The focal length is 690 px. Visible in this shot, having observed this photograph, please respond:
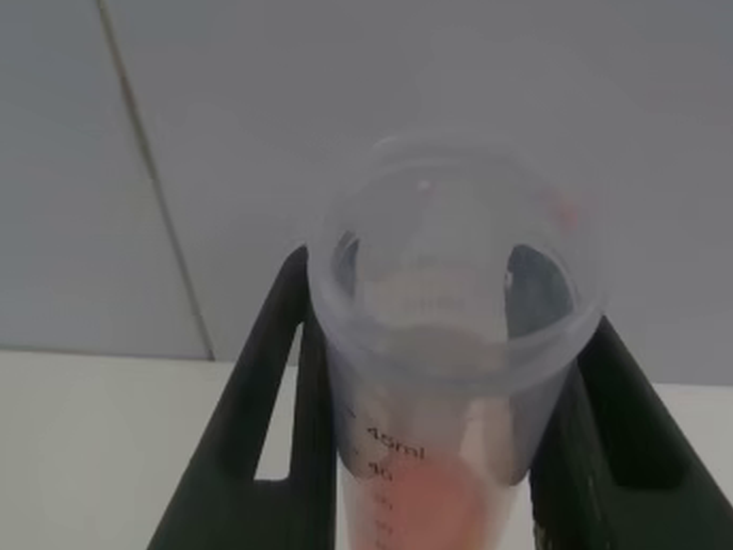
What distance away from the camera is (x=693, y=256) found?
0.349m

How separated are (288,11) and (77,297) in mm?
224

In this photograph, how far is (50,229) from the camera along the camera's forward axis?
0.390 m

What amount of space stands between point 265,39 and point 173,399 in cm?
22.1

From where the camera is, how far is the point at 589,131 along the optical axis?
31.4 centimetres

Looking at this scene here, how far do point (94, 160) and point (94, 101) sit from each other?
0.034m

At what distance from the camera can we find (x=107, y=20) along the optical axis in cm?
30.9

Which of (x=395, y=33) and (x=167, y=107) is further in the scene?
(x=167, y=107)

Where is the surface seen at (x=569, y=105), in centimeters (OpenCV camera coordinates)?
(9.0, -7.5, 30.8)

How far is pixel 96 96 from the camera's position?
0.333m

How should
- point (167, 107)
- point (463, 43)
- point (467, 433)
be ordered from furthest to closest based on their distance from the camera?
point (167, 107), point (463, 43), point (467, 433)

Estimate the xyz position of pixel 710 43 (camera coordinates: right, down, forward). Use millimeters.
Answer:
(141, -94, 284)

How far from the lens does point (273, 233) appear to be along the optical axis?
37.2cm

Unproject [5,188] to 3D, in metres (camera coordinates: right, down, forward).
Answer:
(-0.196, -0.047, 0.375)

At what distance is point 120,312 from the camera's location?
0.420m

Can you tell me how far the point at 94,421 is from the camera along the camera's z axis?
40.8 cm

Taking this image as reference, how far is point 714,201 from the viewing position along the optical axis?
328 millimetres

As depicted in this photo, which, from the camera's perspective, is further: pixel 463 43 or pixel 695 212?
pixel 695 212

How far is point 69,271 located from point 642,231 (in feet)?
1.047

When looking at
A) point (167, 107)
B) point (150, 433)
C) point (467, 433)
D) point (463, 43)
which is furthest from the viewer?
point (150, 433)

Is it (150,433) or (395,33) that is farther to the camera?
(150,433)

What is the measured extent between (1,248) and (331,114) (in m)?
0.220
